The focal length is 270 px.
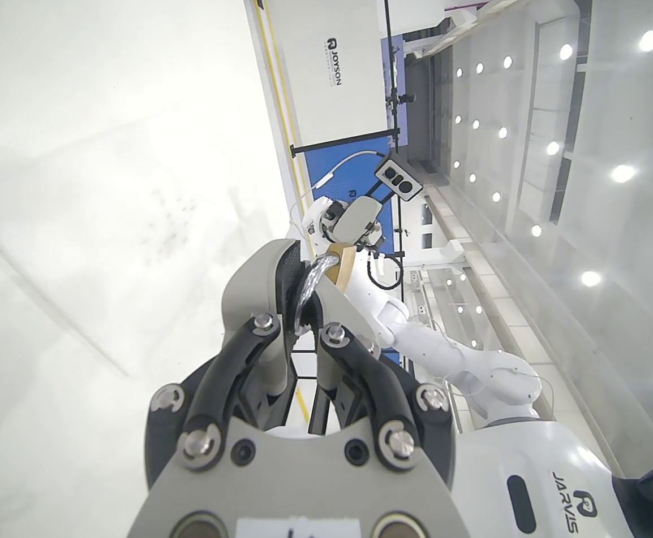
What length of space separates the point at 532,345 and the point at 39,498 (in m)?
8.687

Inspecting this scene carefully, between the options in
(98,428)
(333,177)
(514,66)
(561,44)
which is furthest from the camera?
(514,66)

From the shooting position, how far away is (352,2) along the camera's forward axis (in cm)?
225.7

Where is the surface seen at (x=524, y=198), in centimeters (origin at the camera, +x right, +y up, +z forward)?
(562.6, 200.2, 785.7)

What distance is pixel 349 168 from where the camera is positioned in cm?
315.8

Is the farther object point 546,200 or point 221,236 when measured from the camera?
point 546,200

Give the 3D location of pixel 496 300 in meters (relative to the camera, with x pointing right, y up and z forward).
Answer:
(4.537, -0.854, 7.438)

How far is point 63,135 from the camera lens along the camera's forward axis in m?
0.190

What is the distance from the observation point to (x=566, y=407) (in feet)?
19.789

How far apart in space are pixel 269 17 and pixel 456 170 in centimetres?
855.6

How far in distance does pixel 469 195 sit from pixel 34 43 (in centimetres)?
1045.4

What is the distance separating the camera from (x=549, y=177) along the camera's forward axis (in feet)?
23.938

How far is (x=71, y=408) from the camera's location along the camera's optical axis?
0.193 meters

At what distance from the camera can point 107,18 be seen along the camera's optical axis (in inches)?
8.76

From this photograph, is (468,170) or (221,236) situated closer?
(221,236)

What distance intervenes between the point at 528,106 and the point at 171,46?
9.883 meters

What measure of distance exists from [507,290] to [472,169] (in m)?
4.000

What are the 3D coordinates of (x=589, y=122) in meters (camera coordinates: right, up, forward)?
(6.396, 3.554, 6.403)

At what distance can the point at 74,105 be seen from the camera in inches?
7.78

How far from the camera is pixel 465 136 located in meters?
9.083

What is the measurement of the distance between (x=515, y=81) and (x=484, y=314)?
656.7 cm

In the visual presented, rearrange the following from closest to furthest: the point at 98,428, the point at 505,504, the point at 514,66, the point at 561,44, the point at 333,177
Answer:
the point at 98,428 → the point at 505,504 → the point at 333,177 → the point at 561,44 → the point at 514,66

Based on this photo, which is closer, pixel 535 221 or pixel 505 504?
pixel 505 504
